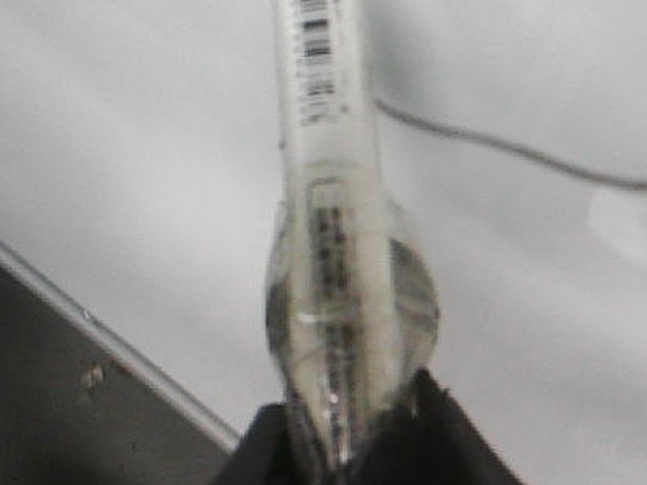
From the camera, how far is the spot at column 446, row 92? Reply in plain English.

18.2 centimeters, roughly.

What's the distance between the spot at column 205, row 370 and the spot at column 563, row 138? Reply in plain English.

Approximately 20.7 centimeters.

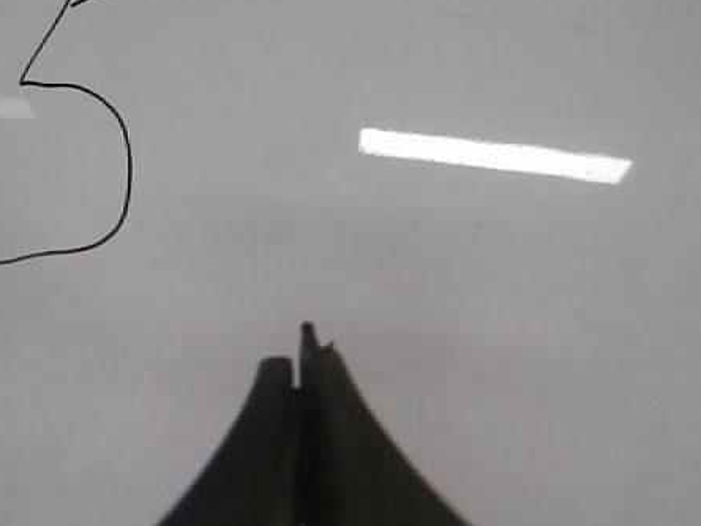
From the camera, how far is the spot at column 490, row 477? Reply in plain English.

39.3 centimeters, roughly.

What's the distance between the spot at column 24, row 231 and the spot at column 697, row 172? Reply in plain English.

Approximately 33.4 centimeters.

